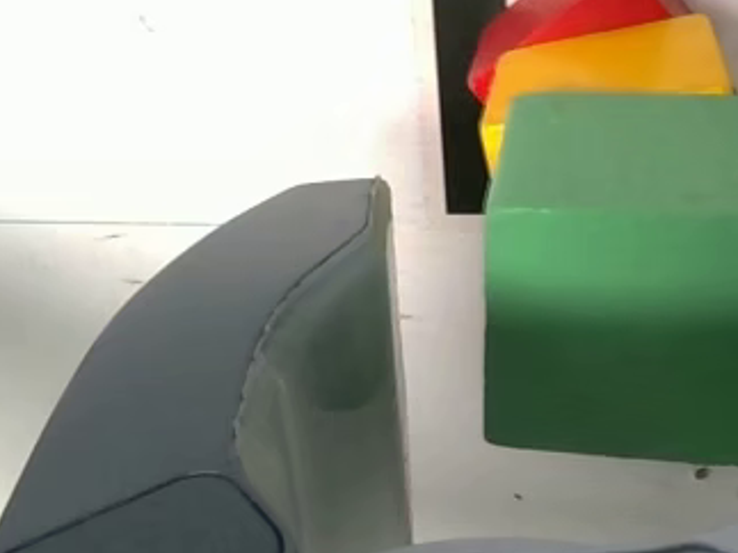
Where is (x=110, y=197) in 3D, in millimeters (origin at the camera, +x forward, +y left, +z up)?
(267, 77, 24)

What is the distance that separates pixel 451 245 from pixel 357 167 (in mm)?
35

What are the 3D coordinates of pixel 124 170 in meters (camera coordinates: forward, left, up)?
(0.262, 0.071, 0.031)

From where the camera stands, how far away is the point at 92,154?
261 mm

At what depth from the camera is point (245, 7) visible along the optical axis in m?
0.228

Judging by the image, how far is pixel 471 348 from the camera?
27.1 cm

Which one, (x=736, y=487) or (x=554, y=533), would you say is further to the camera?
(x=554, y=533)

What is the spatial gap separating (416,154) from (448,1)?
4.2cm

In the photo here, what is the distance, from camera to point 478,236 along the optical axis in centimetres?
25.0

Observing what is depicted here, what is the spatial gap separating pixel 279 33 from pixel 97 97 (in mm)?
58

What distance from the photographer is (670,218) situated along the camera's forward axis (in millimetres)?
101

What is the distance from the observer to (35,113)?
257mm

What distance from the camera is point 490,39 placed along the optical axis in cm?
20.1

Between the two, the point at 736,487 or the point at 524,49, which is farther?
the point at 736,487

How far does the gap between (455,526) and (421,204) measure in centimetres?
12.6

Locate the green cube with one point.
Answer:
(643, 277)

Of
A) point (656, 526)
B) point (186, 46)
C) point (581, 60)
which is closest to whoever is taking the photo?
point (581, 60)

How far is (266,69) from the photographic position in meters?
0.236
